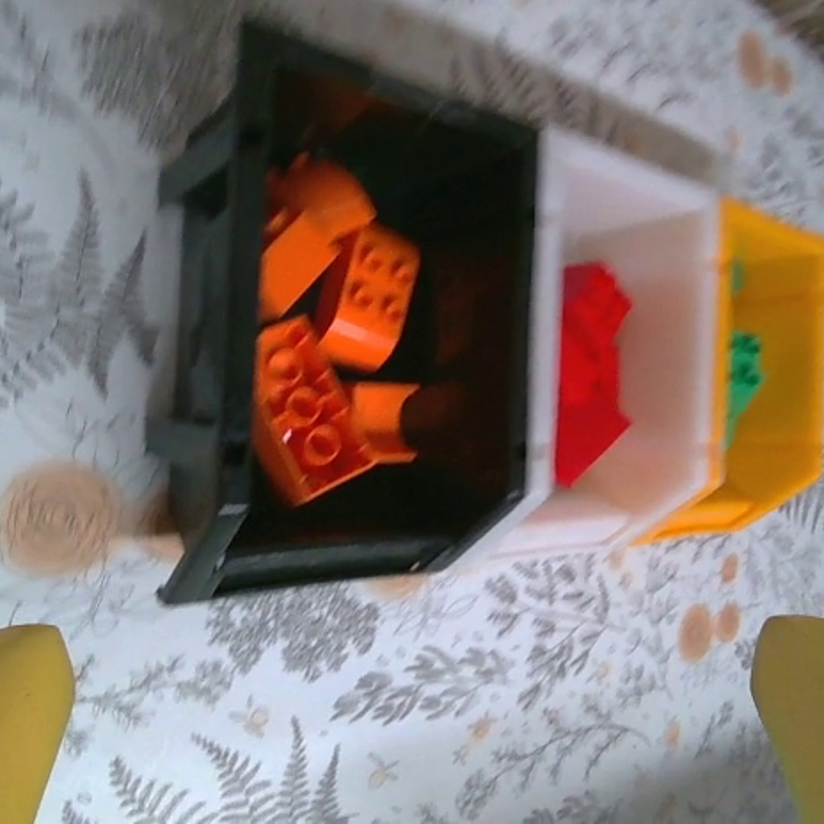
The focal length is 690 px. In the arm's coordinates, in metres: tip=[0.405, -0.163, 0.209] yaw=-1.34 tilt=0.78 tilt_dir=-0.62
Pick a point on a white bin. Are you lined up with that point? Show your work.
White bin: pixel (622, 192)
Going straight down, the gripper lands at: (95, 511)
Error right in the image ~ 0.201 m
Error up in the image ~ 0.129 m
Image right, in the arm's axes = (cos(yaw), sin(yaw)) = (cos(-1.34), sin(-1.34)) = (0.229, -0.973)
Image up, in the arm's axes = (-sin(yaw), cos(yaw)) = (0.973, 0.229)
Move = error right * image right + error up * image up = 0.201 * (0.229, -0.973) + 0.129 * (0.973, 0.229) = (0.172, -0.166) m
New position = tip + move = (0.405, -0.163) + (0.172, -0.166) = (0.577, -0.329) m
Distance to move = sqrt(0.172**2 + (-0.166)**2) = 0.239 m
Lined up (within 0.02 m)? 0.239 >= 0.02, so no
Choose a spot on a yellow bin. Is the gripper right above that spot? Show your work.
Yellow bin: pixel (785, 309)
Going straight down, the gripper lands at: (95, 511)
Error right in the image ~ 0.367 m
Error up in the image ~ 0.093 m
Image right, in the arm's axes = (cos(yaw), sin(yaw)) = (cos(-1.34), sin(-1.34)) = (0.229, -0.973)
Image up, in the arm's axes = (-sin(yaw), cos(yaw)) = (0.973, 0.229)
Move = error right * image right + error up * image up = 0.367 * (0.229, -0.973) + 0.093 * (0.973, 0.229) = (0.175, -0.336) m
New position = tip + move = (0.405, -0.163) + (0.175, -0.336) = (0.580, -0.499) m
Distance to move = sqrt(0.175**2 + (-0.336)**2) = 0.379 m
Lined up (within 0.02 m)? 0.379 >= 0.02, so no
